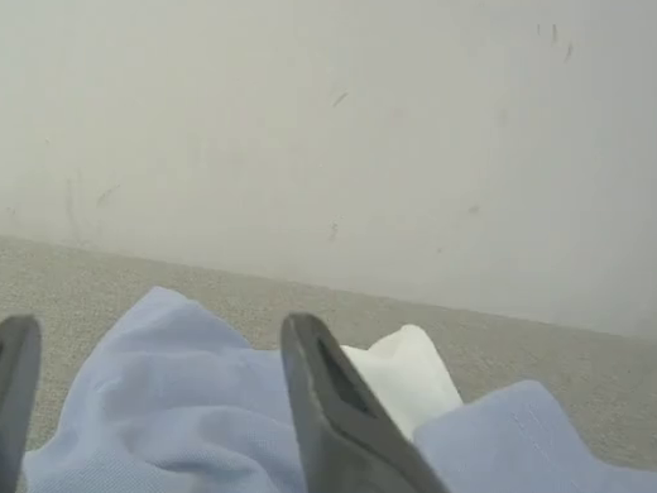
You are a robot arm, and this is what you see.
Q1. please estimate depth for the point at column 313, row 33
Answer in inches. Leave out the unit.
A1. 21.3

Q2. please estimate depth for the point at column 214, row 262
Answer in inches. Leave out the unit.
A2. 24.9

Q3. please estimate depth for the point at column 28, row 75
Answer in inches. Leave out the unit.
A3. 20.4

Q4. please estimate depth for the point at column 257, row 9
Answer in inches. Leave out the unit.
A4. 20.7

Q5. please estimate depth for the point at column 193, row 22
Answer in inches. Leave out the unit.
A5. 20.5

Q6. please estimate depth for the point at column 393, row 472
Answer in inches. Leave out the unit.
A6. 2.9

